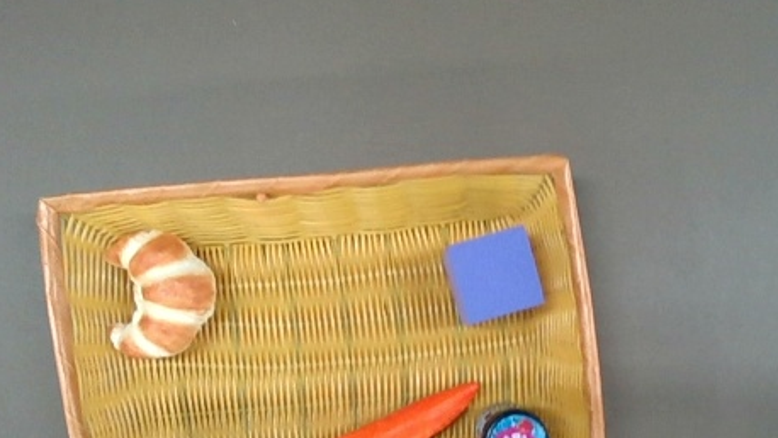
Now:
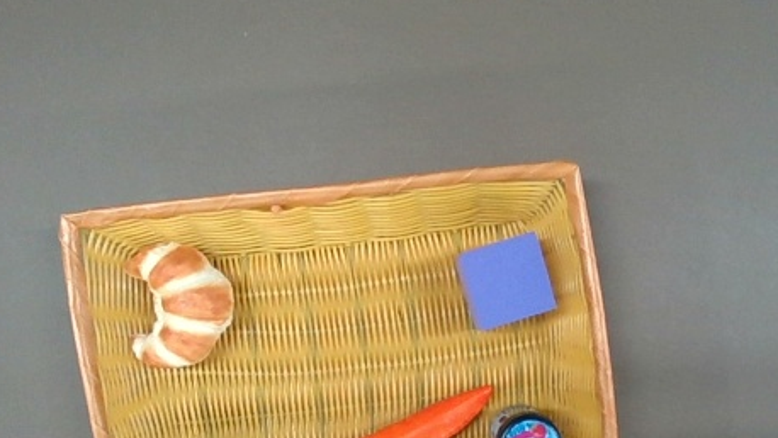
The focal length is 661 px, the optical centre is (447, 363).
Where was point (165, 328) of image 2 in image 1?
[145, 317]
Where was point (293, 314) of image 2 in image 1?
[276, 307]
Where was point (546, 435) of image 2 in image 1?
[532, 431]
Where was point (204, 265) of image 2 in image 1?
[187, 254]
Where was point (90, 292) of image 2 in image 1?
[68, 279]
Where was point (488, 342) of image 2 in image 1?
[474, 338]
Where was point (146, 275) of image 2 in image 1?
[127, 263]
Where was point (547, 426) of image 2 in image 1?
[534, 422]
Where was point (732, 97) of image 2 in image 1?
[721, 98]
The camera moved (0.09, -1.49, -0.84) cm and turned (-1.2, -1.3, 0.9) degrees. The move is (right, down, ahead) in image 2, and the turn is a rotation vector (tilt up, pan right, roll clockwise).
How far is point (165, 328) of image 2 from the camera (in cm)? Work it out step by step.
Same point in image 1: (145, 317)
Lens distortion: small
Without the rotation = (145, 317) rotated by (1.2, 1.3, -0.9) degrees = (162, 308)
Parallax in y = 308 - 328 = -20 px
Pixels from centre = 308 - 363 = -55 px
Depth = (focal length * move down - pixels from centre * move ahead) / parallax = (661 * (-1.49) - (-55) * (-0.84)) / (-20) = (-984.89 - 46.2) / (-20) = -1031.09 / (-20) = 51.6 cm
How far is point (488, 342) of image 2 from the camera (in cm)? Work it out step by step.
Same point in image 1: (474, 338)
Lens distortion: small
Without the rotation = (474, 338) rotated by (1.2, 1.3, -0.9) degrees = (489, 324)
Parallax in y = 324 - 342 = -18 px
Pixels from centre = 324 - 363 = -39 px
Depth = (focal length * move down - pixels from centre * move ahead) / parallax = (661 * (-1.49) - (-39) * (-0.84)) / (-18) = (-984.89 - 32.76) / (-18) = -1017.65 / (-18) = 56.5 cm
